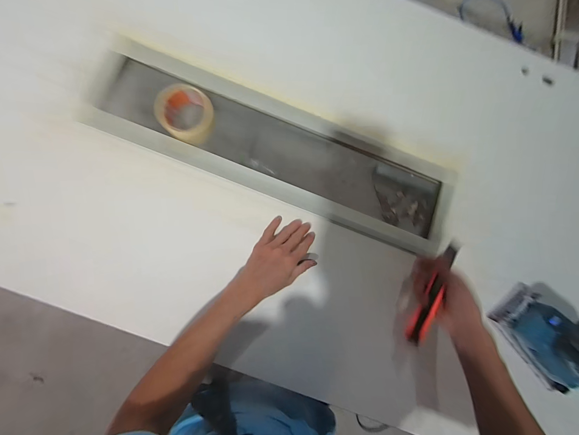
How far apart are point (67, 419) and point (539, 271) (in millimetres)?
2141

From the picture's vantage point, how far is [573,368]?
16.19 inches

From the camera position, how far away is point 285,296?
0.466 meters

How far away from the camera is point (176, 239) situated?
0.525m

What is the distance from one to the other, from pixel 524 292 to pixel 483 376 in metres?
0.242

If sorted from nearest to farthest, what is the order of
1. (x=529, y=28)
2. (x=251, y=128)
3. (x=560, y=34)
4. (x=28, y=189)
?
(x=28, y=189) < (x=251, y=128) < (x=560, y=34) < (x=529, y=28)

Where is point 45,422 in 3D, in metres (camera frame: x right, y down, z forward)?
(-1.331, 1.116, 1.342)

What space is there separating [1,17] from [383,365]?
3.271ft

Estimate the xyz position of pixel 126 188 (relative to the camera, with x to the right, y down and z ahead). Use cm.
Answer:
(-31.8, -5.6, 48.0)

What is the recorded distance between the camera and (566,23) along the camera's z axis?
5.264 feet

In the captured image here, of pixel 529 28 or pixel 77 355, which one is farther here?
pixel 529 28

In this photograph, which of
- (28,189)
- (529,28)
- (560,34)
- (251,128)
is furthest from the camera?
(529,28)

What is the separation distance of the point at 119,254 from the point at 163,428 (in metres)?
0.315

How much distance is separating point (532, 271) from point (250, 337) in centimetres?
61.5

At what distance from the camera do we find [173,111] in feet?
1.577

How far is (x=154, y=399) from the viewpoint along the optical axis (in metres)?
0.314

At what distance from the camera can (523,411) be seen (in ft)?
1.085

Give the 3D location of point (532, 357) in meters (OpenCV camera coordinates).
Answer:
(0.463, 0.267, 0.468)

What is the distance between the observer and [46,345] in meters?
1.262

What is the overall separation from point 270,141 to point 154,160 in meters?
0.885

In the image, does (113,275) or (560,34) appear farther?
(560,34)

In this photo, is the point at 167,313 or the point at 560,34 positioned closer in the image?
the point at 167,313

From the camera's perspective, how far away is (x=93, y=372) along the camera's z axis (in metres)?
1.388
